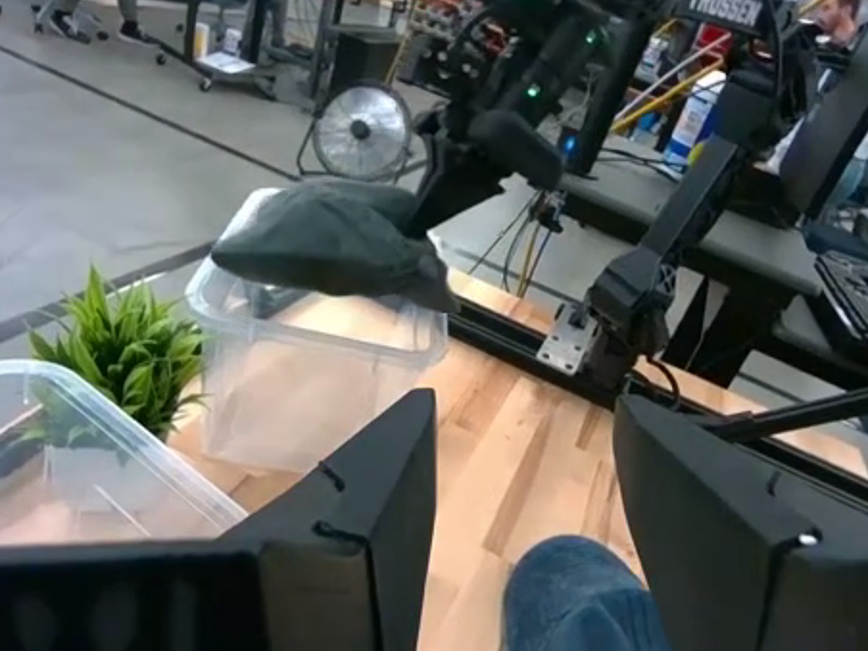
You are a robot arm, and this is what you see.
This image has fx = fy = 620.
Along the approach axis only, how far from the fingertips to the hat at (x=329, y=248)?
0.315m.
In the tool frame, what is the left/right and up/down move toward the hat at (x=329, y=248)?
Left 0.112m, then down 0.049m.
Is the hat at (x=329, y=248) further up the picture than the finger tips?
Yes.
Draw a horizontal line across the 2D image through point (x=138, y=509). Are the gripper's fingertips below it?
No.
